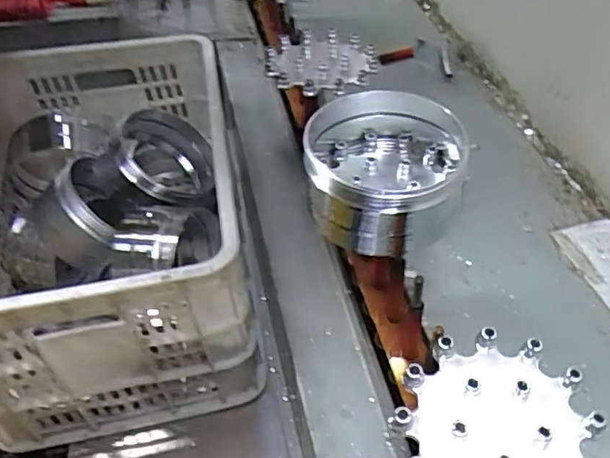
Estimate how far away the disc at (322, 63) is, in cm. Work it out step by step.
Endpoints: (265, 67), (378, 58)
True span ≈ 15.0 cm
Span in pixels = √((378 − 265)² + (67 − 58)²) = 113 px
Focal length ≈ 570 px
Distance from the camera = focal length × true span ÷ span in pixels = 570 × 15.0 ÷ 113 = 75.7 cm
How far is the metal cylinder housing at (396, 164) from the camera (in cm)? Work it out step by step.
Endpoints: (383, 90), (383, 257)
True span ≈ 16.8 cm
Span in pixels = 257 − 90 = 167 px
Distance from the camera = focal length × true span ÷ span in pixels = 570 × 16.8 ÷ 167 = 57.3 cm
